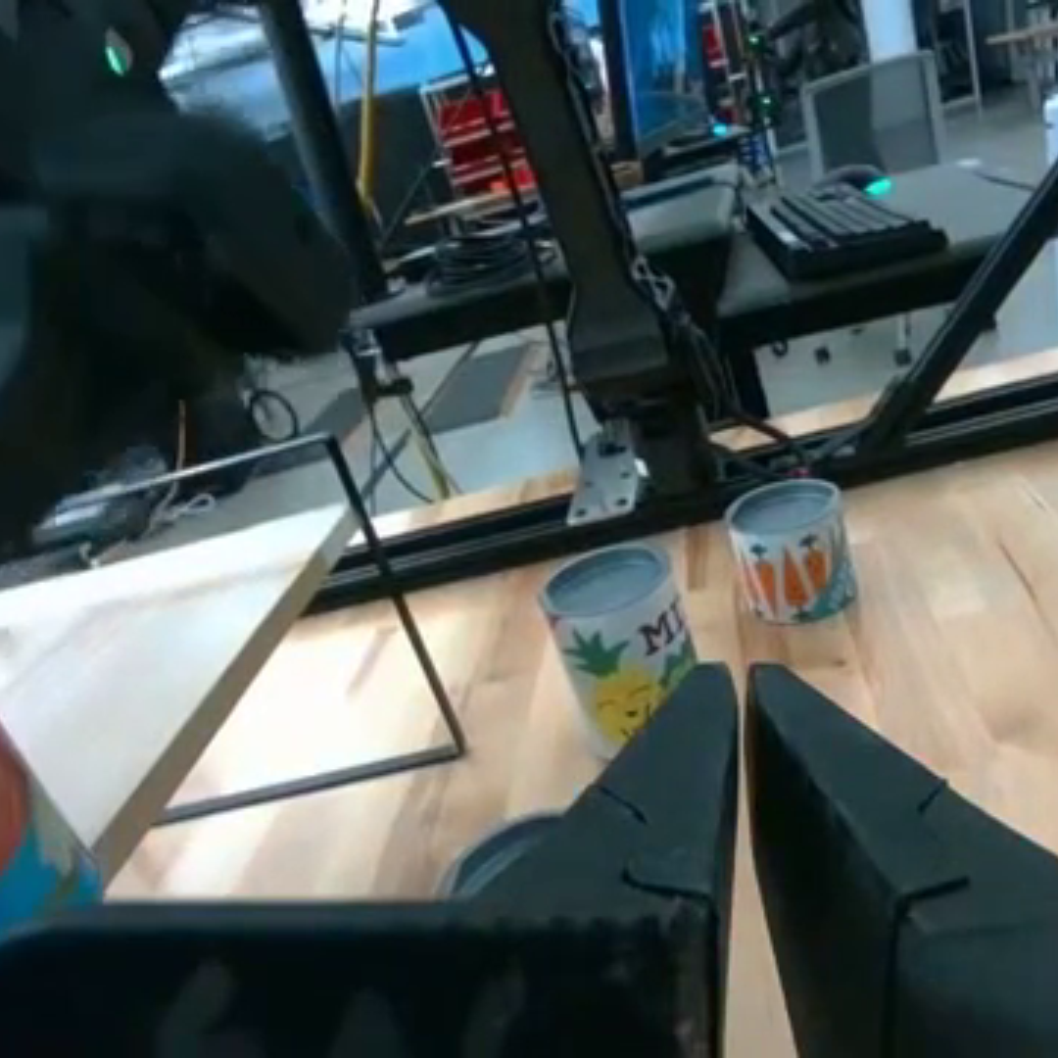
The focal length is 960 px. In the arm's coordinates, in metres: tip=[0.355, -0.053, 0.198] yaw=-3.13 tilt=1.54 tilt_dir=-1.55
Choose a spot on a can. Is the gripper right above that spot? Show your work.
Can: pixel (606, 598)
Where the gripper would land: below the picture
Gap right in the picture ≈ -0.061 m
Gap up in the picture ≈ 0.304 m
Picture right, in the arm's axes = (cos(yaw), sin(yaw)) = (cos(-3.13), sin(-3.13)) = (-1.000, -0.012)
Picture up, in the arm's axes = (-sin(yaw), cos(yaw)) = (0.012, -1.000)
Move = gap right * picture right + gap up * picture up = -0.061 * (-1.000, -0.012) + 0.304 * (0.012, -1.000) = (0.065, -0.303) m
Goal = tip + move = (0.355, -0.053) + (0.065, -0.303) = (0.420, -0.356) m
Distance to move = sqrt(0.065^2 + (-0.303)^2) = 0.310 m
Lined up (within 0.02 m)? 0.310 >= 0.02, so no
